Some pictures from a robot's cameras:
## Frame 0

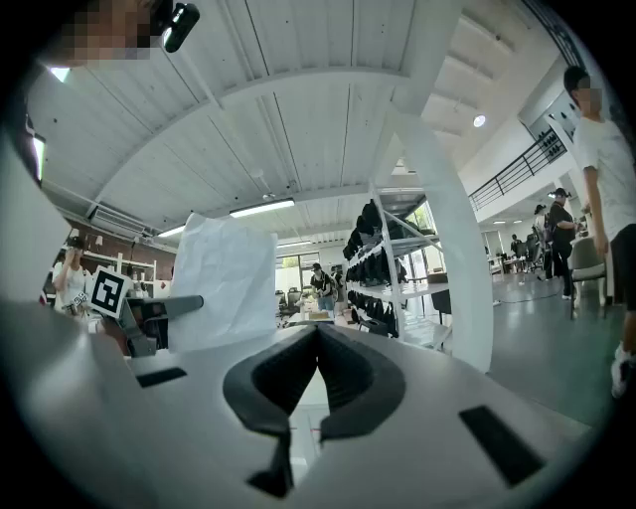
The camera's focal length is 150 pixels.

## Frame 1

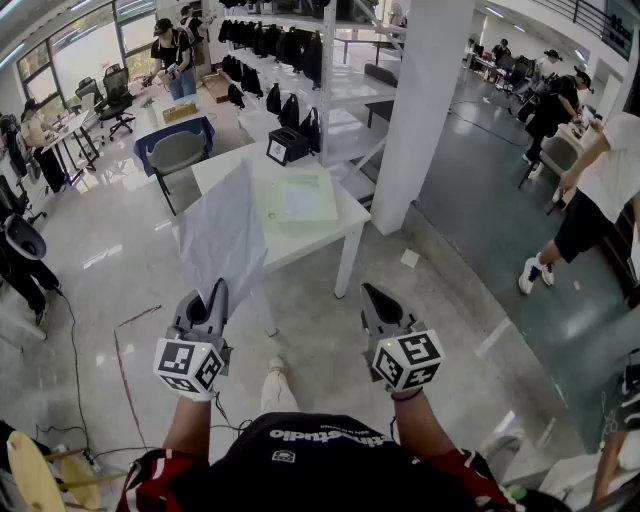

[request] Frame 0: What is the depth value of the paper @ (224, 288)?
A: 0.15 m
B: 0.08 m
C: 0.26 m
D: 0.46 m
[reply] C
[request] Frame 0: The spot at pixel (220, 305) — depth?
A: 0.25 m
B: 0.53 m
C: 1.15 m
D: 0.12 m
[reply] A
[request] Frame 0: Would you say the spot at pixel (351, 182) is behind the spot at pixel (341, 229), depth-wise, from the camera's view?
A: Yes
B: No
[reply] B
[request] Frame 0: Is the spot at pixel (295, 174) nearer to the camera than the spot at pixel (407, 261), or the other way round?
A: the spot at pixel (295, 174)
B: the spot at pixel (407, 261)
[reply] A
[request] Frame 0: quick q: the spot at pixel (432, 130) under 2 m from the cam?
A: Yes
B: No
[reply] A
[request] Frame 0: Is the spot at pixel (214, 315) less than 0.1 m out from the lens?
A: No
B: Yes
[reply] A
